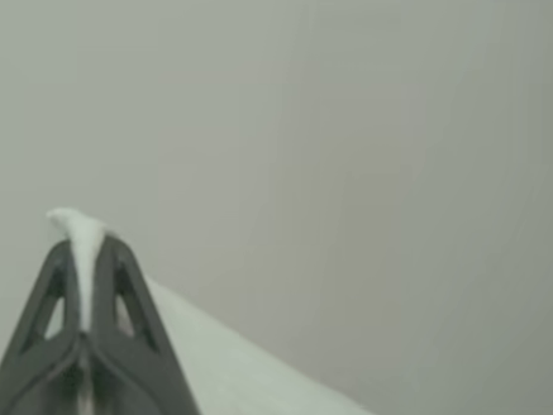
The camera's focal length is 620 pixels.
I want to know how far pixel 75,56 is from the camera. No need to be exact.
52 cm.
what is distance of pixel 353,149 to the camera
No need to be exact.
67 cm.
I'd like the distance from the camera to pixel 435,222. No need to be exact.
73 cm.
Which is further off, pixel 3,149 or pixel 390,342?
Pixel 390,342.
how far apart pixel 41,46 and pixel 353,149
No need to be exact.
33 cm.
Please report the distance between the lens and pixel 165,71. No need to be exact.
57 cm.
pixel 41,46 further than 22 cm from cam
Yes.
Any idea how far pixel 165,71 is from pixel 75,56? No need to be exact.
9 cm.
